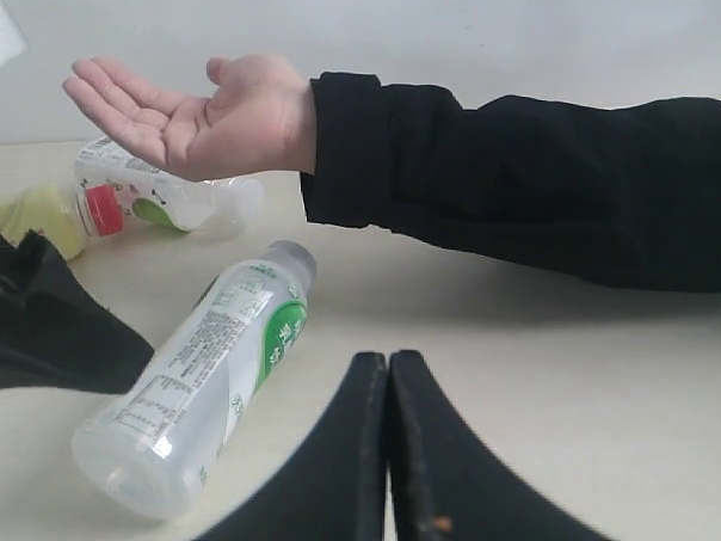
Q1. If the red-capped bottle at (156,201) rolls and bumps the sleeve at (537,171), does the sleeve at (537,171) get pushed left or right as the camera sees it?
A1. Right.

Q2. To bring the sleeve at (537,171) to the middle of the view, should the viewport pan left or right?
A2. Right.

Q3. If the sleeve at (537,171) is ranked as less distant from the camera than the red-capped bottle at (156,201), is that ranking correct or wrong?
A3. Correct.

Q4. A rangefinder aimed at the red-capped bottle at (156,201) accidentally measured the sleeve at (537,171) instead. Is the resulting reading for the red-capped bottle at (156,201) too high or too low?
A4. Too low.

